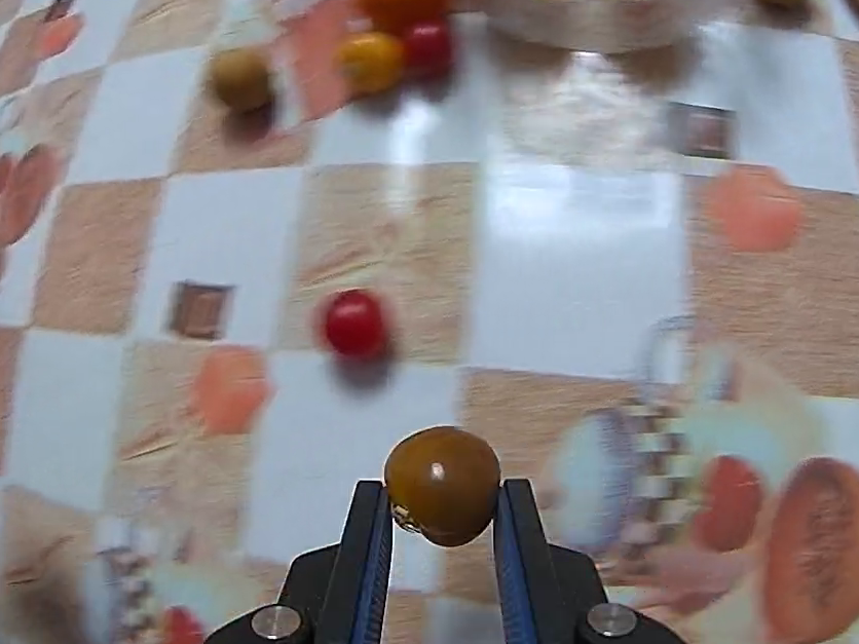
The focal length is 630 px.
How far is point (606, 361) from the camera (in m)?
0.175
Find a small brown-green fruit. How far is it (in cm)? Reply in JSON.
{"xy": [442, 485], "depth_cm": 11.3}
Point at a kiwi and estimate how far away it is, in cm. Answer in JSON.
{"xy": [241, 77], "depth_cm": 20.6}
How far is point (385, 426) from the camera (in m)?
0.185
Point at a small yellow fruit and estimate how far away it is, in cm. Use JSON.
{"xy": [370, 59], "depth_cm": 19.5}
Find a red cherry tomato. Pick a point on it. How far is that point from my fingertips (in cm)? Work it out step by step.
Where the fingertips would meet: at (444, 517), depth ≈ 12.9 cm
Red cherry tomato: at (355, 320), depth ≈ 17.8 cm
Ahead = object depth - fingertip depth = 17.8 - 12.9 = 4.9 cm
Right of the fingertips ≈ -2.5 cm
Down from the fingertips ≈ -4.3 cm
Total distance = √(ahead² + right² + down²) = √(4.9² + (-2.5)² + (-4.3)²) = 7.0 cm
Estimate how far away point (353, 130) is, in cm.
21.2
